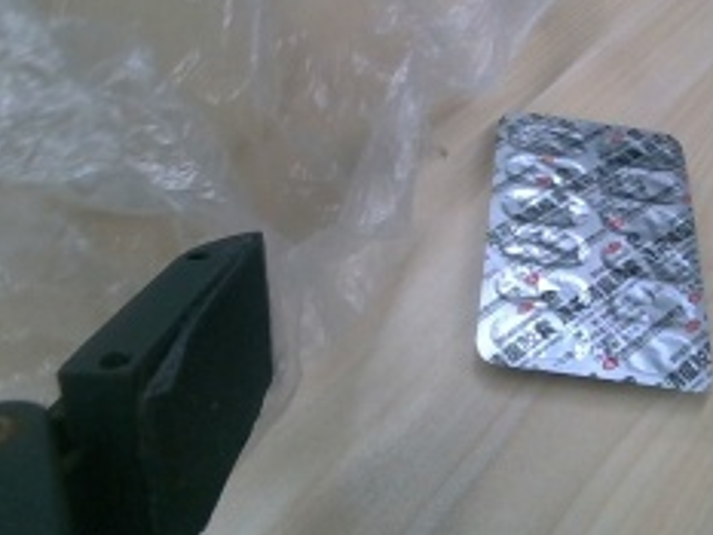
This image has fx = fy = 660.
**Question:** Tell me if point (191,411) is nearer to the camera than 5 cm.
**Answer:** no

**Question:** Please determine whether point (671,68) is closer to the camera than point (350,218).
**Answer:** no

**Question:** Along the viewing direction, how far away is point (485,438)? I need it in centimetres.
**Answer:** 14.9 cm

